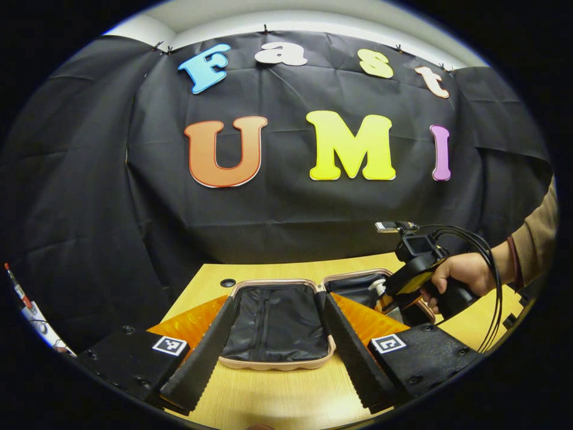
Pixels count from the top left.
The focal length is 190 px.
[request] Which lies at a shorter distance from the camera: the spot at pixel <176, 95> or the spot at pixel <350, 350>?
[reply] The spot at pixel <350, 350> is closest.
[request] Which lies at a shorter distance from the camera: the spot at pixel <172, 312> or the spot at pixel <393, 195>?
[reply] The spot at pixel <172, 312> is closest.
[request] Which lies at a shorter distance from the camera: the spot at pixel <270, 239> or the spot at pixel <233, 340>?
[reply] The spot at pixel <233, 340> is closest.
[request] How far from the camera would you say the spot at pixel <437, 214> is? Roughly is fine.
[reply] Looks like 0.68 m.
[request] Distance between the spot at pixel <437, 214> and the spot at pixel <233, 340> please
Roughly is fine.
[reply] Close to 0.94 m.
